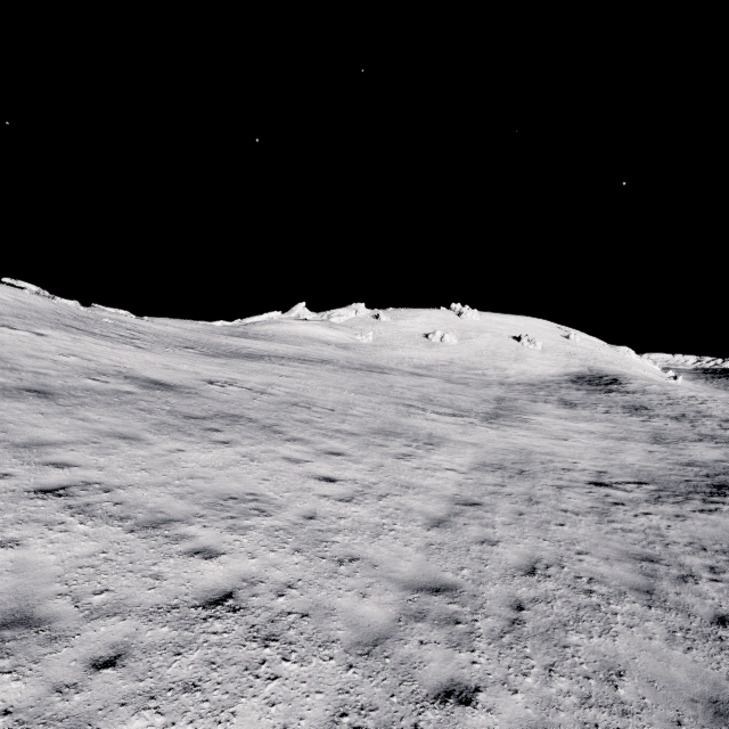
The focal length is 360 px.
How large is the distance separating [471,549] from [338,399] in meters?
12.5

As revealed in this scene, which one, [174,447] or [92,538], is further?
[174,447]

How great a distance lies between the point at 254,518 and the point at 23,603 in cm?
344

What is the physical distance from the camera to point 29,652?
3.89 meters

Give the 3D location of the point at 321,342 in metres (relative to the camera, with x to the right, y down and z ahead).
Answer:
(-7.55, -3.93, 64.44)

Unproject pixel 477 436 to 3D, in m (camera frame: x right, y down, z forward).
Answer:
(5.62, 3.58, 18.06)

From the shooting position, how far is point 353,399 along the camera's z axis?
2041 centimetres

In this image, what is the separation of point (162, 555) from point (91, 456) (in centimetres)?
397

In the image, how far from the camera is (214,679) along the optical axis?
158 inches

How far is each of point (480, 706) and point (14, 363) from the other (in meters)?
17.1

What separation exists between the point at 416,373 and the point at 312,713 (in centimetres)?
4409

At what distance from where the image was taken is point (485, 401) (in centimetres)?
3086

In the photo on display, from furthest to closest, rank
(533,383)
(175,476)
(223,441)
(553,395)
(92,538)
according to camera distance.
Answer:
1. (533,383)
2. (553,395)
3. (223,441)
4. (175,476)
5. (92,538)

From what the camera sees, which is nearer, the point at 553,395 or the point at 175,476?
the point at 175,476

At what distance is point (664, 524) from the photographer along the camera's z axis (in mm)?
10672

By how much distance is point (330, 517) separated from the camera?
7.91m

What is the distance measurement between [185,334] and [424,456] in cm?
3260

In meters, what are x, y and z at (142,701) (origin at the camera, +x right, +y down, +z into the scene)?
(-2.22, 3.37, 3.65)

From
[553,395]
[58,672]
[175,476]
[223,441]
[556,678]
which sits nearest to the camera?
[58,672]

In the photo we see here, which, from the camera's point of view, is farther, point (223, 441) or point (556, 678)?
point (223, 441)

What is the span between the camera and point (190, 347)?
2686 centimetres

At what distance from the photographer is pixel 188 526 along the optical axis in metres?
6.57

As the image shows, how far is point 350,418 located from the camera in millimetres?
16250
